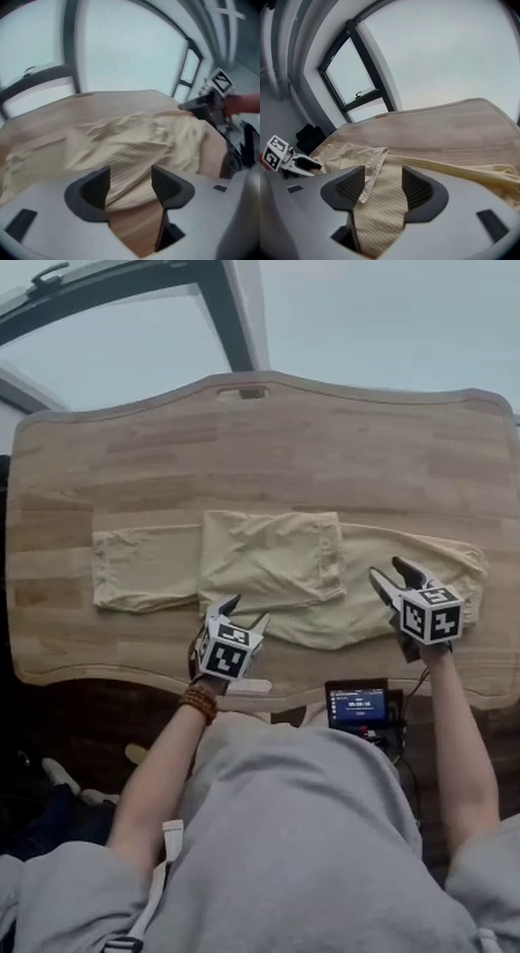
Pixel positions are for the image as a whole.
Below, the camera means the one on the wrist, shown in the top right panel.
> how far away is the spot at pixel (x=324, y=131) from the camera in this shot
130.6 cm.
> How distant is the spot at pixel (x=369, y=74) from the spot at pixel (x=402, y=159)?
81.5 cm.
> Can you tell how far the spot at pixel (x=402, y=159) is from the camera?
20.3 cm.
